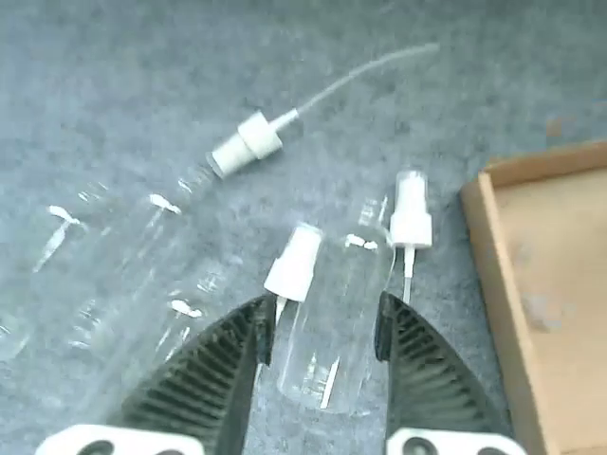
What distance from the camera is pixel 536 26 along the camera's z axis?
26.2 cm

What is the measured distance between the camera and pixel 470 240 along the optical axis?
24.0 cm

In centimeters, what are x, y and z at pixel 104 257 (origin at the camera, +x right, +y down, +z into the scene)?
(-12.6, 1.8, 25.8)

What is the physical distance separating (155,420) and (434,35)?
0.868 feet

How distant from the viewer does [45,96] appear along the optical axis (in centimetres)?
27.9

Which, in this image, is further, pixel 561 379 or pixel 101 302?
pixel 101 302

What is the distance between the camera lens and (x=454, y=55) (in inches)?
10.34

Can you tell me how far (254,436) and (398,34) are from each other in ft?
0.830

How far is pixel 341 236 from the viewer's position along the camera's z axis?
0.816 feet

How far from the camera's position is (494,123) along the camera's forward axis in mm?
253

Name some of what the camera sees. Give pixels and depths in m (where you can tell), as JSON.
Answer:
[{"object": "box", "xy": [531, 284], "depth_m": 0.234}, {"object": "clear bottle", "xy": [334, 275]}]

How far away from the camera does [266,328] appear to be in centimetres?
11.2

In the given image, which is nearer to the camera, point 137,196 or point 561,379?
point 561,379

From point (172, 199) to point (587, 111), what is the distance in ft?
0.824

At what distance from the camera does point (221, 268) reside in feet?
0.824

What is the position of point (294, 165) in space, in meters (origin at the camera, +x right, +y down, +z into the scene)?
(-0.012, -0.038, 0.258)

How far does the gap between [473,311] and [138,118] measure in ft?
0.761
